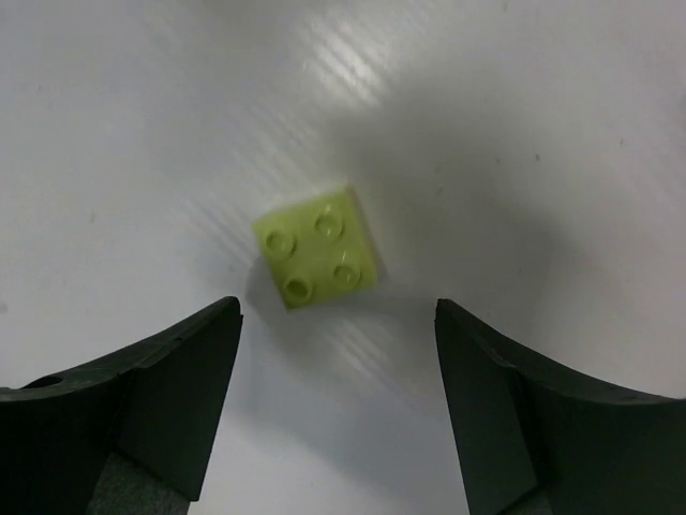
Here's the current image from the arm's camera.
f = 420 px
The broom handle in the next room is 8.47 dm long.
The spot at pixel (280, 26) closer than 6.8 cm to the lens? no
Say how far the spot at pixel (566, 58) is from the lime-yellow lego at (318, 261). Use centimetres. approximately 9.7 cm
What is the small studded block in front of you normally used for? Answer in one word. Building
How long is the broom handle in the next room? 8.47 dm
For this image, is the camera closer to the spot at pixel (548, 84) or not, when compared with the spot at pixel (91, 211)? yes
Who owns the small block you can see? I can't tell from the photo.
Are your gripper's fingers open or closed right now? My gripper's fingers are open, with a gap between them.
